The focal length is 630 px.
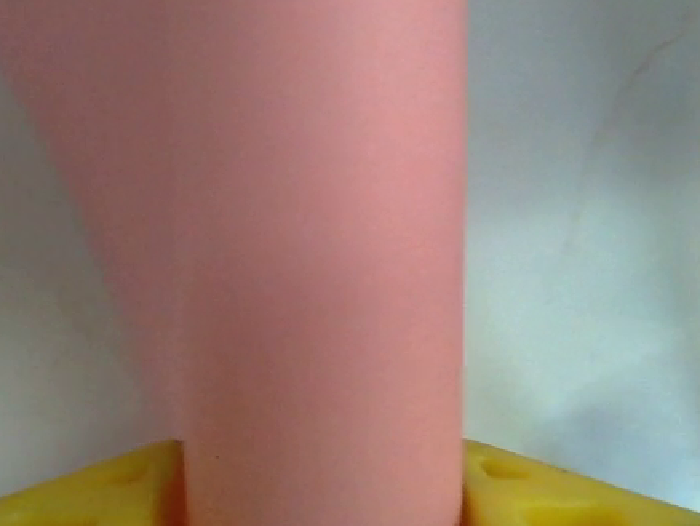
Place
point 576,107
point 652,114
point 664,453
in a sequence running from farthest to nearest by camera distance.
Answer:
point 664,453 → point 652,114 → point 576,107

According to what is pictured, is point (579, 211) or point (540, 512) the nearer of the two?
point (540, 512)

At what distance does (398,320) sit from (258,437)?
1.8 centimetres

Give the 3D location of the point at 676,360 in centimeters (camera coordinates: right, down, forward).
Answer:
(17.0, 5.1, 34.2)

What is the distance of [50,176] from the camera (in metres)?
0.135

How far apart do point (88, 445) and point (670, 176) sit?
0.294 meters

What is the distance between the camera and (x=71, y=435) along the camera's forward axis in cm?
14.4

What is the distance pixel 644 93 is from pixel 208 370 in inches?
11.58

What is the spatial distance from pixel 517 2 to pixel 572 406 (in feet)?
0.556

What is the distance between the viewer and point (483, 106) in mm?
226

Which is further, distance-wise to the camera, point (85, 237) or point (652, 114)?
point (652, 114)

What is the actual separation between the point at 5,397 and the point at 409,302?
112mm

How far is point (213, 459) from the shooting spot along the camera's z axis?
64 millimetres

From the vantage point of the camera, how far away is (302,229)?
58 mm

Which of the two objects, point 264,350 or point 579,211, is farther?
point 579,211

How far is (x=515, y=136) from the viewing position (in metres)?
0.240

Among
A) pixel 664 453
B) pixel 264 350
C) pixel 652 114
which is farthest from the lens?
pixel 664 453

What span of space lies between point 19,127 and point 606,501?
0.129 m

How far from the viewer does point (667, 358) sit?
334 millimetres

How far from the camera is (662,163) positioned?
1.034ft

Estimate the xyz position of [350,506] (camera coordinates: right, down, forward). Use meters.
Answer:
(0.000, 0.024, 0.062)

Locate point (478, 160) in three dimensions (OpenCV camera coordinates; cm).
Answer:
(4.6, -3.7, 22.8)

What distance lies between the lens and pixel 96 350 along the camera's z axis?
0.146m
